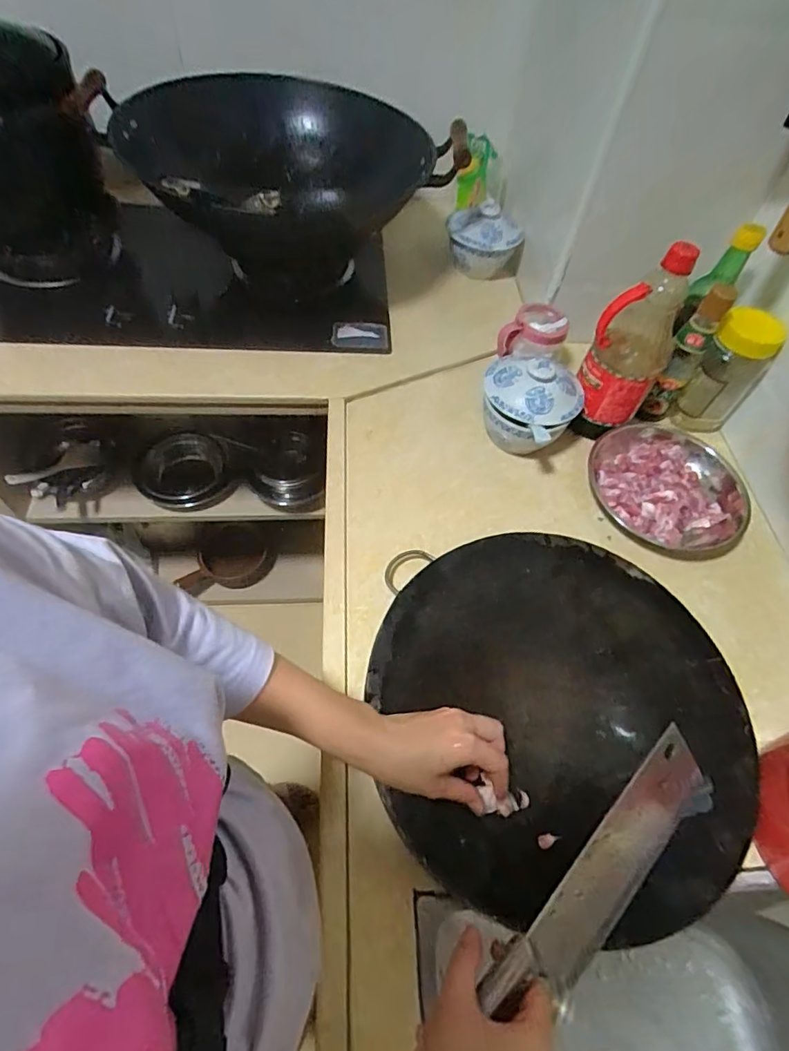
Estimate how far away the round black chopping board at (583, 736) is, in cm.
53.3
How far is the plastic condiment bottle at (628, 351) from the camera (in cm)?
67.6
